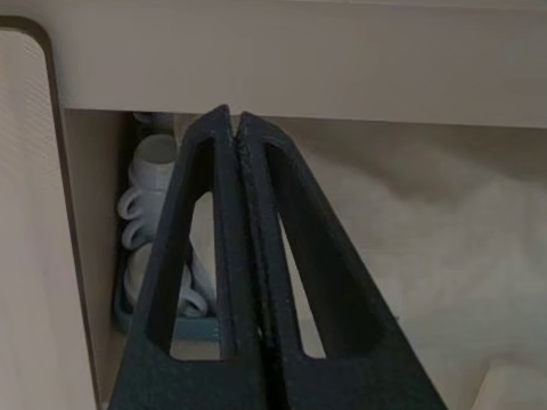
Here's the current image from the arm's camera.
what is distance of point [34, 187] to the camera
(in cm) 51.6
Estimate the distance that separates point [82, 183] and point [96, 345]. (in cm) 19.9
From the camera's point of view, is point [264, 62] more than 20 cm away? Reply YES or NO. YES.
